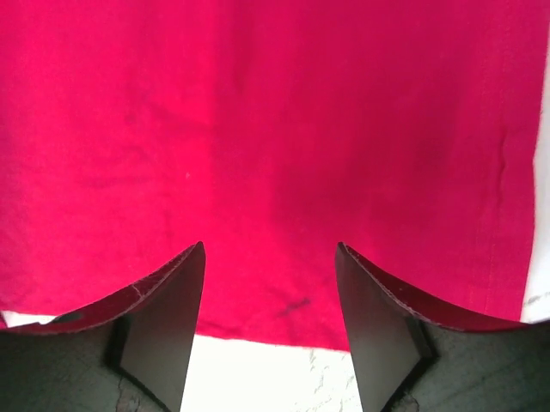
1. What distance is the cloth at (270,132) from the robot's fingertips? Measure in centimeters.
Approximately 6.5 cm.
